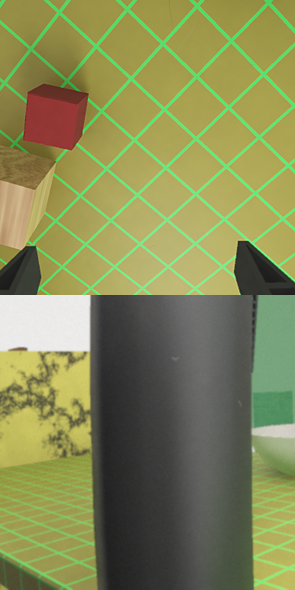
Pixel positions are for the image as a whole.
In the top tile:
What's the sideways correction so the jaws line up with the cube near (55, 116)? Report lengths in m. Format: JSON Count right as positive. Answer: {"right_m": -0.049}
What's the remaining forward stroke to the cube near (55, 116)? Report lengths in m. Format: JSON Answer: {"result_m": 0.110}
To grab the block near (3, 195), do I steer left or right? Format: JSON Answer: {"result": "left"}
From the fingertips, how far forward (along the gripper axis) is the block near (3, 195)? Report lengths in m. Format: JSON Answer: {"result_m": 0.094}
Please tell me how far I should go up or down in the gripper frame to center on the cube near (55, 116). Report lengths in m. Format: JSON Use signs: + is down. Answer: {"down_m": -0.011}
